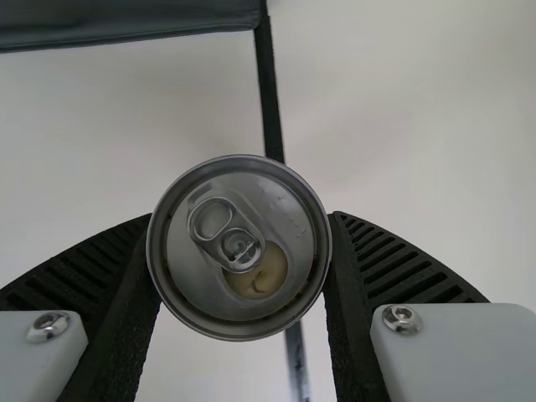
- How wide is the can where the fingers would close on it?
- My estimate is 5.4 cm.
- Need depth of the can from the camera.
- I'd estimate 9.4 cm.
